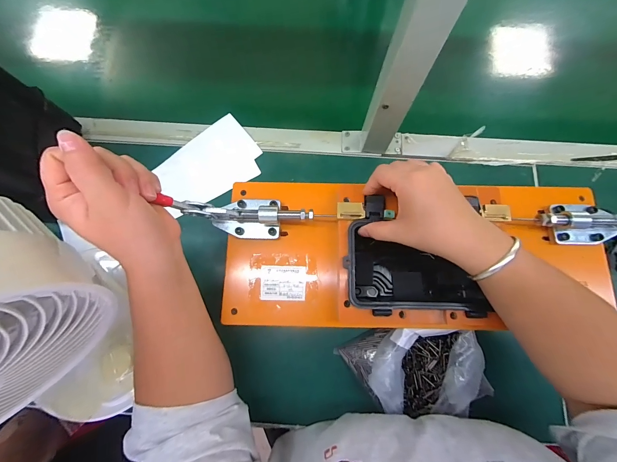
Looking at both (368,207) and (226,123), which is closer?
(368,207)

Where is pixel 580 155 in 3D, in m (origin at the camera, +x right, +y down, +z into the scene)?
(0.454, -0.127, 0.452)

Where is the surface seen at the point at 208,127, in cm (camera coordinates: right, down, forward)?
(-16.7, -17.6, 47.5)

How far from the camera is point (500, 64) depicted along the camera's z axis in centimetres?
143.6

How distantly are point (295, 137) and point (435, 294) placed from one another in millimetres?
322

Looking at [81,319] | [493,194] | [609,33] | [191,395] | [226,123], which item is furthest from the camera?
[609,33]

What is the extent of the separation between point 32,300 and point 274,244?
8.52 inches

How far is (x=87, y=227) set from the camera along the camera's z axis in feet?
0.713

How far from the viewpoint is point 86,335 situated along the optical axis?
0.281 meters

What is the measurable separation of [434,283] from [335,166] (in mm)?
236

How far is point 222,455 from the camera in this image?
0.267 m

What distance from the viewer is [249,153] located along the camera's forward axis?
0.464m

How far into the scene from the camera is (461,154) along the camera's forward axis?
456 mm

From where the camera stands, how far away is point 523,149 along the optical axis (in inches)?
17.82

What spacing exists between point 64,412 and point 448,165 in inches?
24.32

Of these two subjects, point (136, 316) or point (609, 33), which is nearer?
point (136, 316)

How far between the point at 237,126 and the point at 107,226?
309 mm

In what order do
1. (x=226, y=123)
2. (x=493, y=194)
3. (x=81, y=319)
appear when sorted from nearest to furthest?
(x=81, y=319), (x=493, y=194), (x=226, y=123)

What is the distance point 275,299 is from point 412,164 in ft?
0.713

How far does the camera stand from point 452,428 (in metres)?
0.285

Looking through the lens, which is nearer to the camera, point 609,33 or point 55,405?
point 55,405

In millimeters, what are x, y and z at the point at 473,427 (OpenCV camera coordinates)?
(167, 199, 284)

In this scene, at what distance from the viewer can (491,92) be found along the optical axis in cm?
136.8
